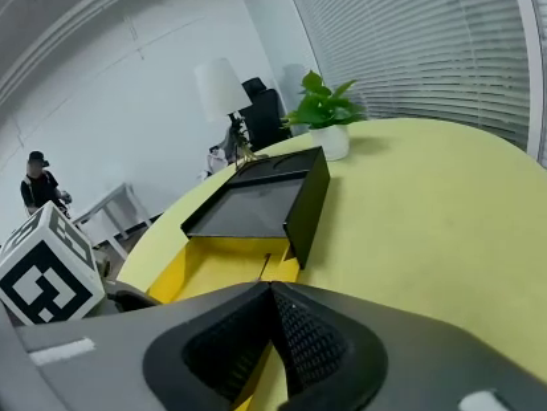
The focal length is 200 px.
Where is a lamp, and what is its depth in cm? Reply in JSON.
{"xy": [223, 94], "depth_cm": 56.1}
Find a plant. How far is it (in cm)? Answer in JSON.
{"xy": [322, 109], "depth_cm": 45.9}
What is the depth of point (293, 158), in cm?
41.4
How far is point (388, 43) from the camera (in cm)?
58.4
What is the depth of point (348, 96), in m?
0.99
